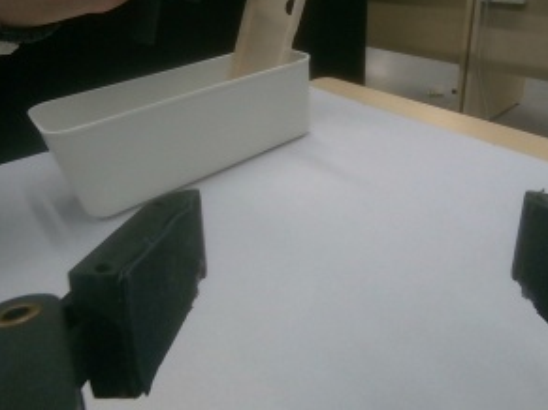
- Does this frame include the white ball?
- no
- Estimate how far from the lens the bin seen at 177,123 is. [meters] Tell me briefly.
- It's about 0.380 meters away.
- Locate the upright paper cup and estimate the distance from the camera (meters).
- No upright paper cup in view, so I can't say.
